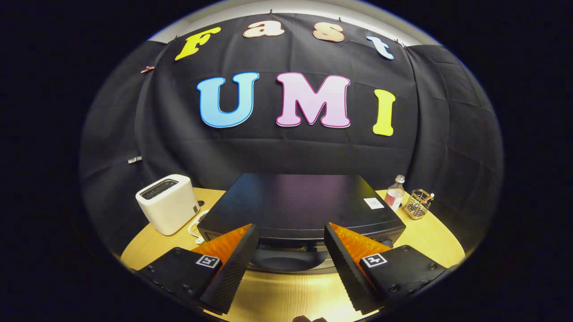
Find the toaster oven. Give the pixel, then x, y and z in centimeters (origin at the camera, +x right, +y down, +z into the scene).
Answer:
[295, 201], at (0.8, 6.8, 24.6)

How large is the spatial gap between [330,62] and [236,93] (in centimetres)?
51.2

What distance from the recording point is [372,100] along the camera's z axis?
24.86 inches

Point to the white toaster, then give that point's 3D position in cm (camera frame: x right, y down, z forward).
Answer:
(168, 205), at (-34.9, 12.6, 29.3)

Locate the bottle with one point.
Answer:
(395, 192)

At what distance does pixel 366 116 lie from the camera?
0.66 metres

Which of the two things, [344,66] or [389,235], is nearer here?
[389,235]

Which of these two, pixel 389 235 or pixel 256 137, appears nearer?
pixel 389 235

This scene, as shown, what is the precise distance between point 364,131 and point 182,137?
0.97 m

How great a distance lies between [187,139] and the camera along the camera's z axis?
0.62 metres

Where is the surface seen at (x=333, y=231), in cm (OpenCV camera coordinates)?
(3.9, 6.8, 11.8)

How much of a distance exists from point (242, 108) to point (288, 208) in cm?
59.6

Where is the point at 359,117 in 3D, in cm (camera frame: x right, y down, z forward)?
(35.8, -29.3, 66.3)

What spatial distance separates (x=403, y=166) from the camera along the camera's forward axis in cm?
78.6

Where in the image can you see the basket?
(417, 204)

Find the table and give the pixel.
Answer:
(286, 295)

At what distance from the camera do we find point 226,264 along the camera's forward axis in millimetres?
65

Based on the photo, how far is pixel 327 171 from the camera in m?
0.75

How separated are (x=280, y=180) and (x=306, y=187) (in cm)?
6.5

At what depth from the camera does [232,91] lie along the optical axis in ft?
1.90

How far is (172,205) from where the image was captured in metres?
0.31

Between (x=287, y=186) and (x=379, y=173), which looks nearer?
(x=287, y=186)
